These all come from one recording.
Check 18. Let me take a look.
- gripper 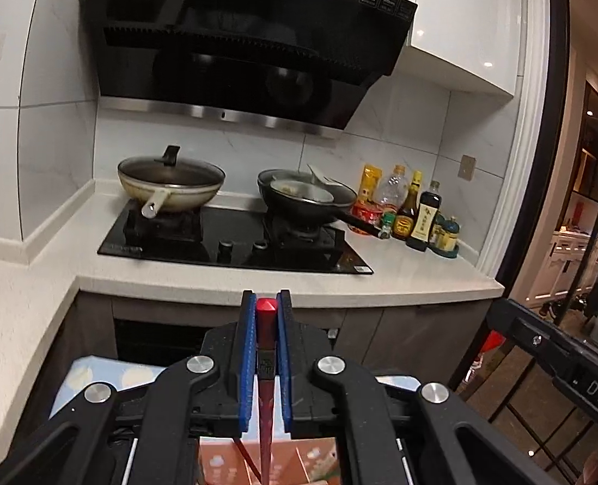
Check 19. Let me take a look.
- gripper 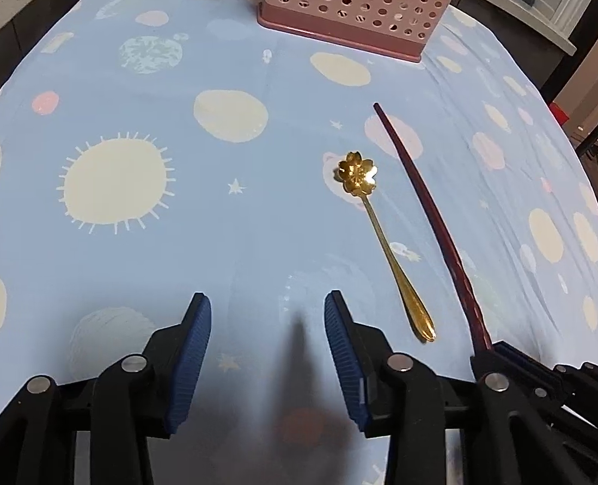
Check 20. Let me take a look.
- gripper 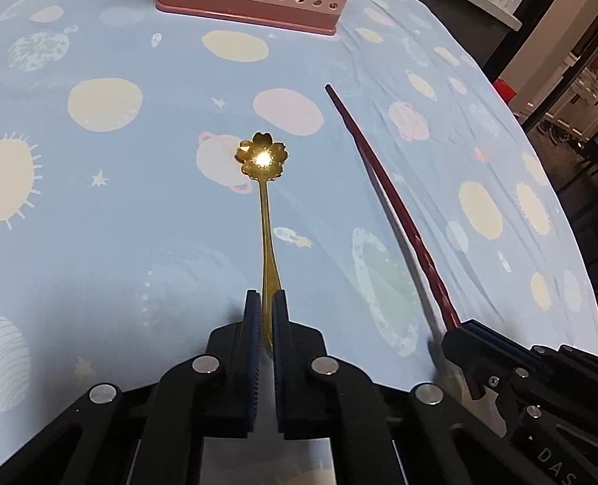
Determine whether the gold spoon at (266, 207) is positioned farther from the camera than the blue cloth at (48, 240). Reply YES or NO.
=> YES.
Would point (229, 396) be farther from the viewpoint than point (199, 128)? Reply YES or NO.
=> NO.
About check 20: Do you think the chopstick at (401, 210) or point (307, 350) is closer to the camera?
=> point (307, 350)
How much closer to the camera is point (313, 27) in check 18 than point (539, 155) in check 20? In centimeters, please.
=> 146.8
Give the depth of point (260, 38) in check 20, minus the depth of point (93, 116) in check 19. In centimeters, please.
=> 7.3
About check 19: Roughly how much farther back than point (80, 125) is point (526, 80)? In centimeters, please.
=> 26.2
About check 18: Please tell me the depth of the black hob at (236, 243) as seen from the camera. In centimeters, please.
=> 94.9
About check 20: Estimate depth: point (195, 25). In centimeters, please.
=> 22.8
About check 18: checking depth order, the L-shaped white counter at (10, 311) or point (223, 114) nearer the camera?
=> L-shaped white counter at (10, 311)
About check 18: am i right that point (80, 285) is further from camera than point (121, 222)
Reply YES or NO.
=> NO.
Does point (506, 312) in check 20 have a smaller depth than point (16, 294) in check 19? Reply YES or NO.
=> NO.
